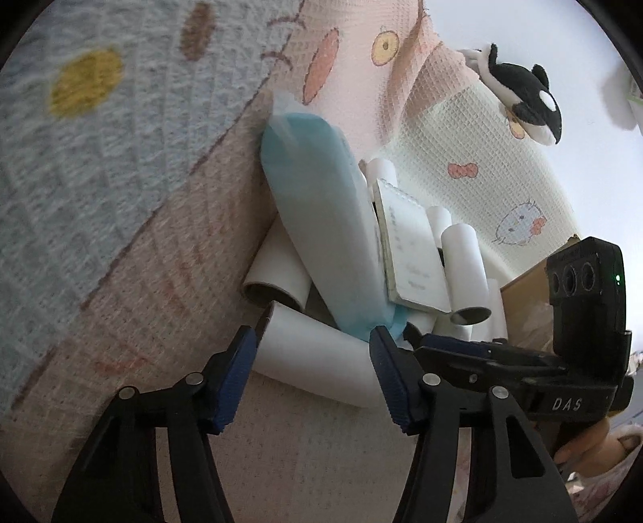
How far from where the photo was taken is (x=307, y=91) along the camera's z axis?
13.9 centimetres

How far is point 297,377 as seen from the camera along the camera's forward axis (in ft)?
0.41

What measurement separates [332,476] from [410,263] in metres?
0.18

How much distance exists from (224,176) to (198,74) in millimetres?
51

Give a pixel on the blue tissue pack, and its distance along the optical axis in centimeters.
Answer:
[318,201], 12.6 centimeters

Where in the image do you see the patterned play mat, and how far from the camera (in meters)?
(121, 201), 0.045 meters

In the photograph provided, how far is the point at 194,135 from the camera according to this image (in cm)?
6.2

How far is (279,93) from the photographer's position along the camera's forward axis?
0.10 m

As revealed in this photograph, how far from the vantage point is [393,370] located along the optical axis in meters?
0.08

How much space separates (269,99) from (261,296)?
0.399ft

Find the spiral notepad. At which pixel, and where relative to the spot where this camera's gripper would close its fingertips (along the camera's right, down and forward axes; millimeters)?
(410, 250), offset (82, -50, 74)

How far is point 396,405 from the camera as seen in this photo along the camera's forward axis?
0.234 feet

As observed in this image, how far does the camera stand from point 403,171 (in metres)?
0.40

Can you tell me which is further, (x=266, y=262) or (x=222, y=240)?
(x=266, y=262)

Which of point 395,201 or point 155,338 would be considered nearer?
point 155,338

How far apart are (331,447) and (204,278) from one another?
0.14 m

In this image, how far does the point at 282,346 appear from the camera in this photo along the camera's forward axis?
122 mm

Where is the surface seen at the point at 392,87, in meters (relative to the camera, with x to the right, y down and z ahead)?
(0.113, -0.270, 0.285)

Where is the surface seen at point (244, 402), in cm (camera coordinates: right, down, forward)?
(-4.5, 8.5, 13.4)

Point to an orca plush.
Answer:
(518, 96)
